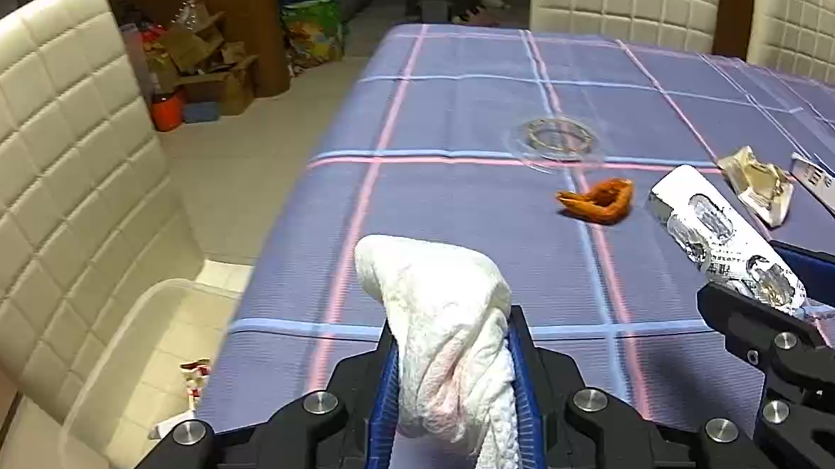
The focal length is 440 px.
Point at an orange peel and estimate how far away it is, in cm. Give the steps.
Position in the image: (598, 199)
Opposite edges: (564, 214), (633, 196)
Span in the image = sqrt((633 - 564)^2 + (214 - 196)^2) = 71 px
Actual span ≈ 5.0 cm
Depth = focal length * actual span / span in the image = 440 * 5.0 / 71 = 31.0 cm
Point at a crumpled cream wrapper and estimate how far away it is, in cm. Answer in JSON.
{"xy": [758, 181], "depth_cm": 30.2}
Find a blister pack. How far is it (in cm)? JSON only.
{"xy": [719, 238], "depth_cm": 13.9}
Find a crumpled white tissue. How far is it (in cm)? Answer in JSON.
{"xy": [448, 331], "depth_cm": 9.5}
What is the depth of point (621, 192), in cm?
28.9
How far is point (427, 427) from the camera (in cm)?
8.9
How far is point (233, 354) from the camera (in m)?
0.205
